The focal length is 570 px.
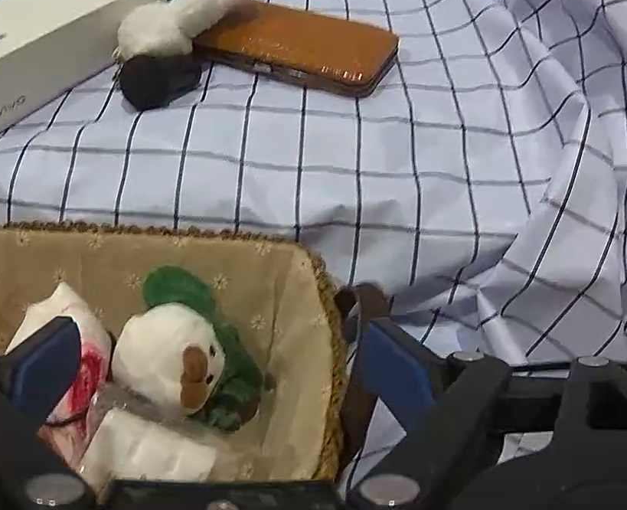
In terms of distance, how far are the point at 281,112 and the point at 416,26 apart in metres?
0.169

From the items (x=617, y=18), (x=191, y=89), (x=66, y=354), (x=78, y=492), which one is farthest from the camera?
(x=191, y=89)

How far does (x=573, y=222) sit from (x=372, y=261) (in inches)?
4.60

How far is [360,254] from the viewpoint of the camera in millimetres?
321

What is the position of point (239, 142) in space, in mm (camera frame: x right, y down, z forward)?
(-44, -67, 335)

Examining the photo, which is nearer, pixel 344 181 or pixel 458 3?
pixel 344 181

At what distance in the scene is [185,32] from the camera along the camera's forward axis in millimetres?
366

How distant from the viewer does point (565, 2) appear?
368 millimetres

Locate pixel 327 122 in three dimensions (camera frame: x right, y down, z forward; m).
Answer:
(0.009, -0.080, 0.343)

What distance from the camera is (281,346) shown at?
11.44 inches

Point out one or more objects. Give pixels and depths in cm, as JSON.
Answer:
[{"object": "tissue pack", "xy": [150, 449], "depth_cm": 22.3}, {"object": "white plush toy", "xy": [169, 357], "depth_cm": 25.2}]

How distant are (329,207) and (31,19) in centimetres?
25.0

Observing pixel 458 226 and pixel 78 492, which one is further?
pixel 458 226

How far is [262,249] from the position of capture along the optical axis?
12.01 inches

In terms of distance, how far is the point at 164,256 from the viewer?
30.7 cm

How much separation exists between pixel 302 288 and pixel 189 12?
0.211 m

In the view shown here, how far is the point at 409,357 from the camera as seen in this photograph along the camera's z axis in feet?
0.368

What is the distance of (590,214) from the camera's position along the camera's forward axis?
29.4 centimetres
